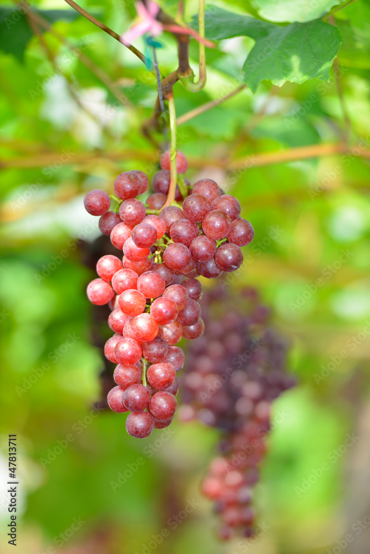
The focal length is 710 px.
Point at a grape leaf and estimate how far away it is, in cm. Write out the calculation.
Pixel: (278, 47)
Opposite edges: (195, 21), (333, 59)
Size in the image = √((333 − 195)² + (59 − 21)²) = 143 px
Physical size ≈ 9.7 cm
Depth = focal length × physical size / size in the image = 710 × 9.7 / 143 = 48.2 cm
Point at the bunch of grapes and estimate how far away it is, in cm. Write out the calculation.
Pixel: (160, 282)
Opposite edges: (133, 435), (182, 154)
Size in the image = √((182 − 133)² + (435 − 154)²) = 285 px
Physical size ≈ 17.1 cm
Depth = focal length × physical size / size in the image = 710 × 17.1 / 285 = 42.6 cm
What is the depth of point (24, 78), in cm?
70.8
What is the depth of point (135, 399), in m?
0.408
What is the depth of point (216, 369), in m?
0.698
